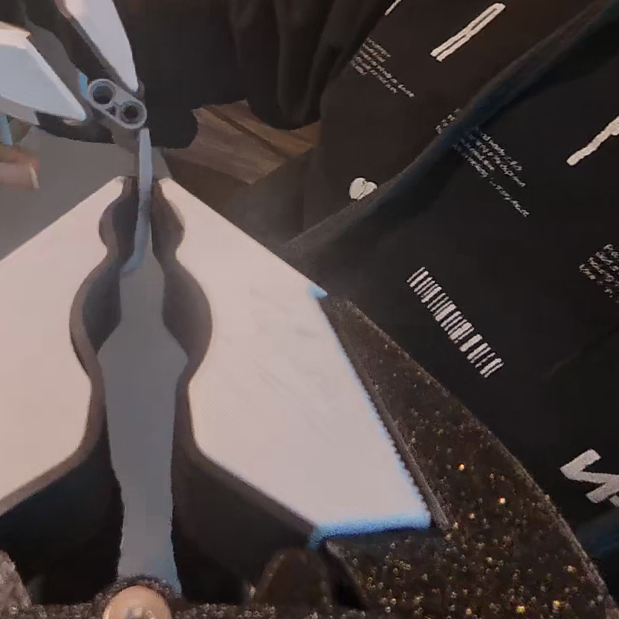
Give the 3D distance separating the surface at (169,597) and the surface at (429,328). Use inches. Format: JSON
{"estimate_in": 8.6}

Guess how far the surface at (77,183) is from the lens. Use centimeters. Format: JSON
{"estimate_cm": 32.1}

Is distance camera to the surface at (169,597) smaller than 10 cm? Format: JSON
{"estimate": true}

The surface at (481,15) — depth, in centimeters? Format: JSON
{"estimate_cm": 28.8}

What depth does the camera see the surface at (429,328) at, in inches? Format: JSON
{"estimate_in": 10.4}

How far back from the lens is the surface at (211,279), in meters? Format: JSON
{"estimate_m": 0.100}

